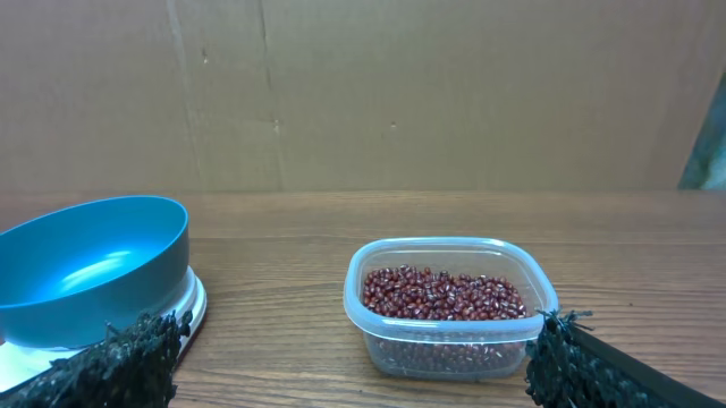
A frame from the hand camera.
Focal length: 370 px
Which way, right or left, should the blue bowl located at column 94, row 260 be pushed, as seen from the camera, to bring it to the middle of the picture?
right

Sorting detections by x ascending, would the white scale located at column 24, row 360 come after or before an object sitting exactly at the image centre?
before

